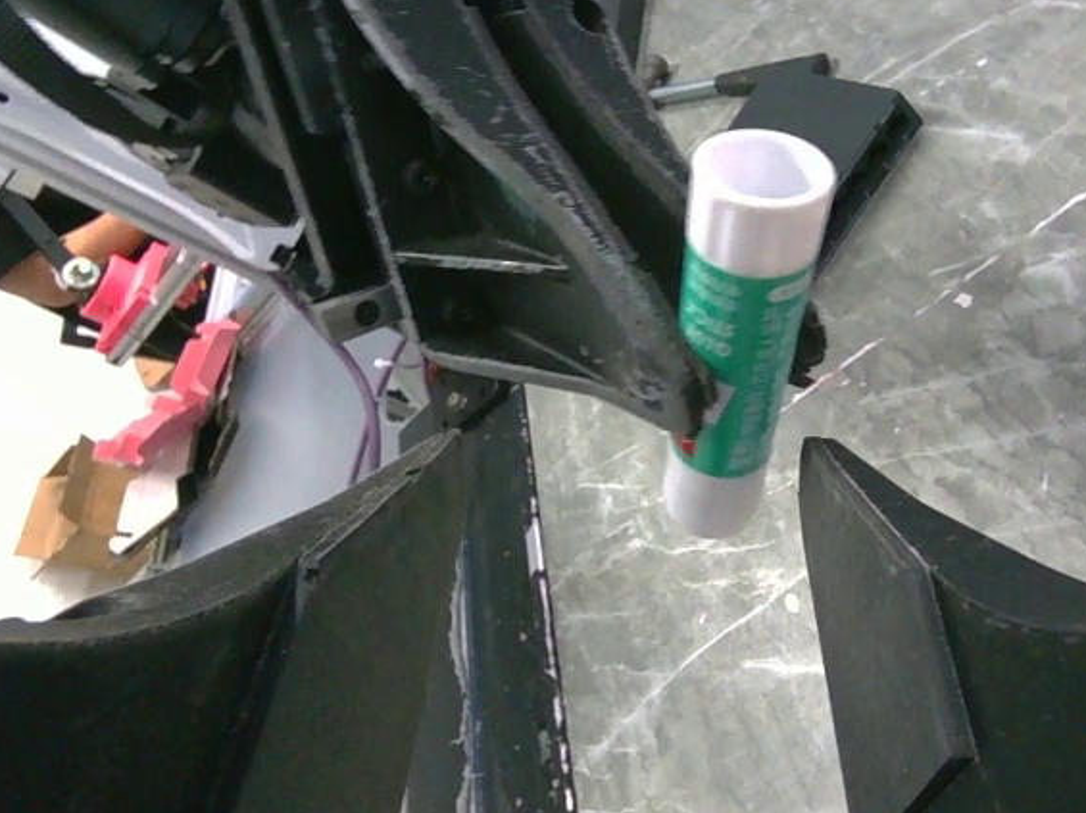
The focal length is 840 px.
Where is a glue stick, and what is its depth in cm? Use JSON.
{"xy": [740, 354], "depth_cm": 12.6}
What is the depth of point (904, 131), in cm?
39.8
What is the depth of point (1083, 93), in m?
0.347
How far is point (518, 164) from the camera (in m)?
0.140
